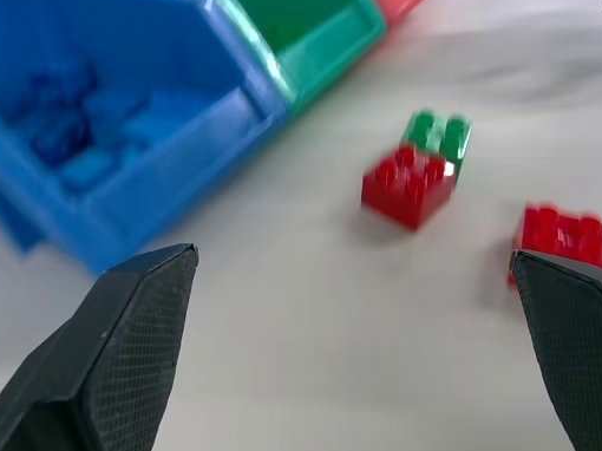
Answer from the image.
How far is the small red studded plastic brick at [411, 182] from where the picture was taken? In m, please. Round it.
Maybe 0.21 m.
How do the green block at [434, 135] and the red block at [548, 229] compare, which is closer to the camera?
It looks like the red block is nearer.
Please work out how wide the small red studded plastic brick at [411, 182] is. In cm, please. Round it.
I'd estimate 4 cm.
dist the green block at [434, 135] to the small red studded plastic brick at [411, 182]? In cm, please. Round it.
That's roughly 5 cm.
